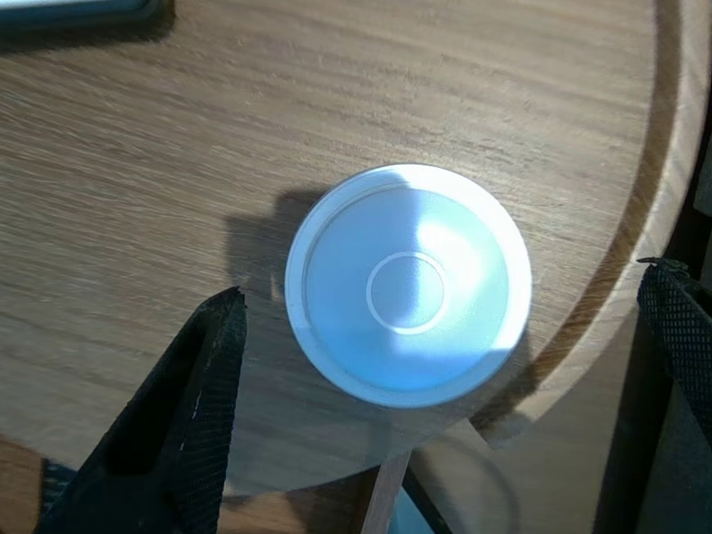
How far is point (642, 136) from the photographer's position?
23.0cm

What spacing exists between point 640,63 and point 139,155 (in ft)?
0.726

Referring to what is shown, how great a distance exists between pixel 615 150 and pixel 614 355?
67.0cm

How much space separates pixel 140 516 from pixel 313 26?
0.752 ft

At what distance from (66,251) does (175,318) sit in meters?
0.057

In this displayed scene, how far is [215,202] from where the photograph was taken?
0.237 meters

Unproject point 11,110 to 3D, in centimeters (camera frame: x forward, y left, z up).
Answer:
(22.9, 15.2, 6.9)

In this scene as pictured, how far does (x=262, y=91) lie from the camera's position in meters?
0.241

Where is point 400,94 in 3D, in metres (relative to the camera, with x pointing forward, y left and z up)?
(0.242, -0.020, 0.078)

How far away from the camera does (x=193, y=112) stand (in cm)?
23.5

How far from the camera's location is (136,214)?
9.22 inches

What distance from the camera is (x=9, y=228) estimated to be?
231mm

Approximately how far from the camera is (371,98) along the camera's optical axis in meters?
0.243

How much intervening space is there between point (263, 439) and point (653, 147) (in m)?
0.214

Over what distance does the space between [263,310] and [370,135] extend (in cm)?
9.4

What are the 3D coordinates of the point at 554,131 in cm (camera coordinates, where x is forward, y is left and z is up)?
(23.6, -8.8, 6.0)

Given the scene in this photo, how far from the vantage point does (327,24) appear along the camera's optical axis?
0.795 ft

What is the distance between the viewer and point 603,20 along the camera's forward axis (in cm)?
22.9
